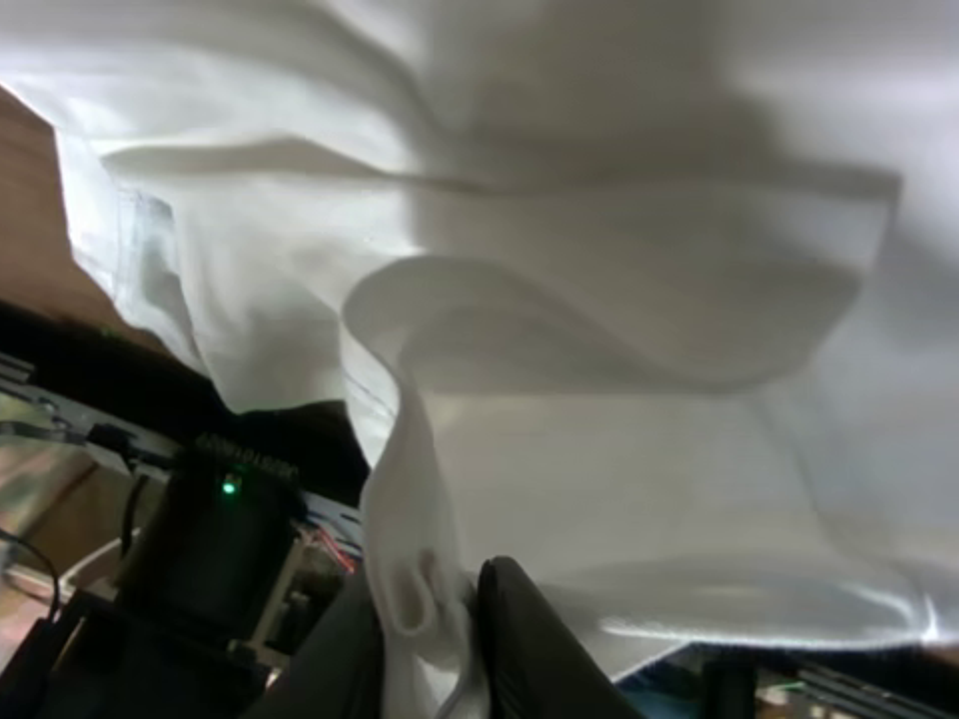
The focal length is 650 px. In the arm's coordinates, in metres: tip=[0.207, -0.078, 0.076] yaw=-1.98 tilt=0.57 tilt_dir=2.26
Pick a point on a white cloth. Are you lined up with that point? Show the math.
White cloth: at (648, 240)
Going straight down, the gripper lands at: (549, 198)
Gap right in the picture: about 0.023 m
Gap up in the picture: about -0.005 m
Picture right, in the arm's axes = (cos(yaw), sin(yaw)) = (cos(-1.98), sin(-1.98)) = (-0.398, -0.917)
Picture up, in the arm's axes = (-sin(yaw), cos(yaw)) = (0.917, -0.398)
Move = gap right * picture right + gap up * picture up = 0.023 * (-0.398, -0.917) + (-0.005) * (0.917, -0.398) = (-0.014, -0.019) m
Goal = tip + move = (0.207, -0.078) + (-0.014, -0.019) = (0.193, -0.097) m
Distance to move = sqrt((-0.014)^2 + (-0.019)^2) = 0.024 m
Lined up (within 0.02 m)? 0.024 >= 0.02, so no
